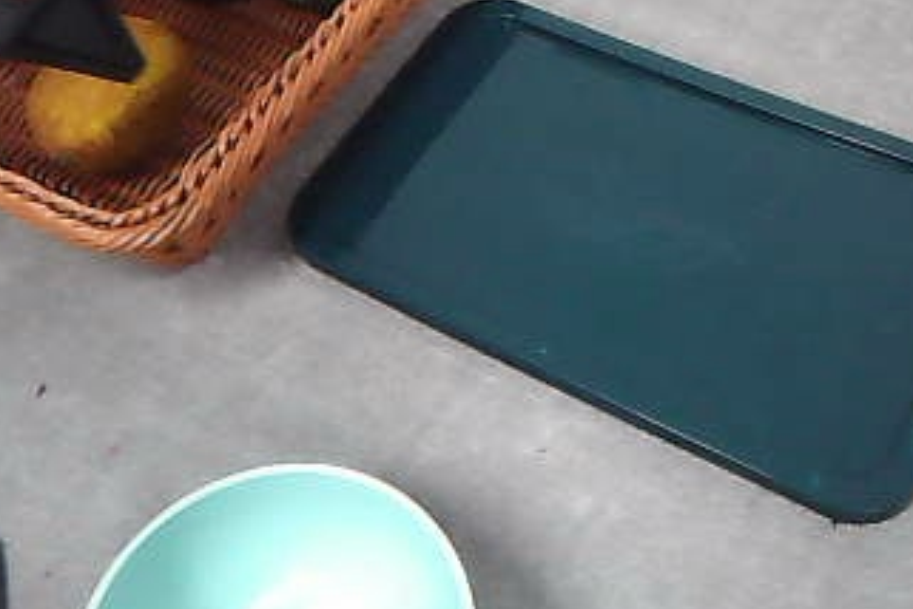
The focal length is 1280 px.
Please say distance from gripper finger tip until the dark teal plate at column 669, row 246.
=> That's about 391 millimetres.
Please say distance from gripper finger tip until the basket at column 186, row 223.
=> That's about 363 millimetres.
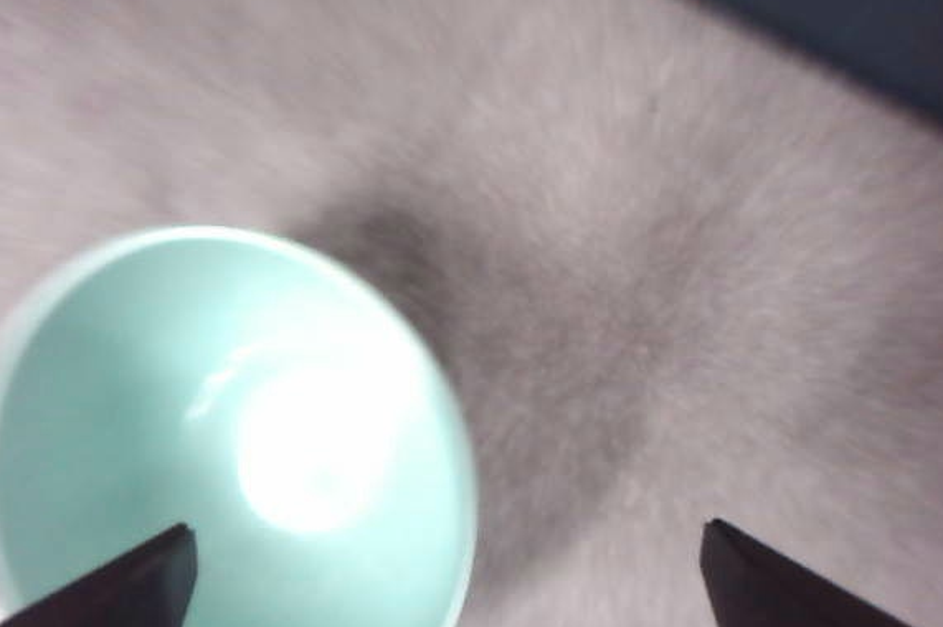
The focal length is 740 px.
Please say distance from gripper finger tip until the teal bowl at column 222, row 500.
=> That's about 106 millimetres.
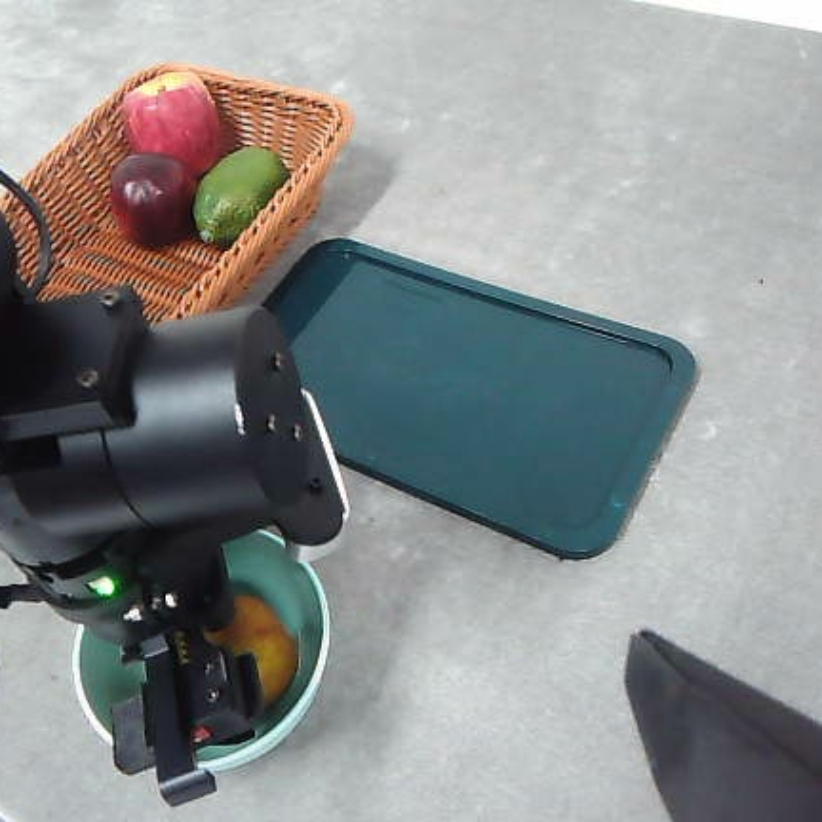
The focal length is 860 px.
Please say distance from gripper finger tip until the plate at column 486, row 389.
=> That's about 415 millimetres.
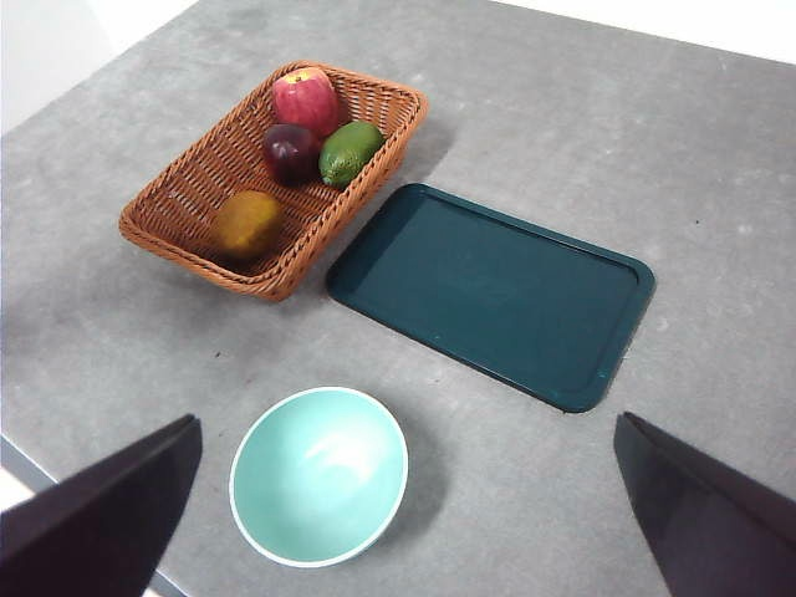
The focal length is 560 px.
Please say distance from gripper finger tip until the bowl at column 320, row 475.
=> That's about 332 millimetres.
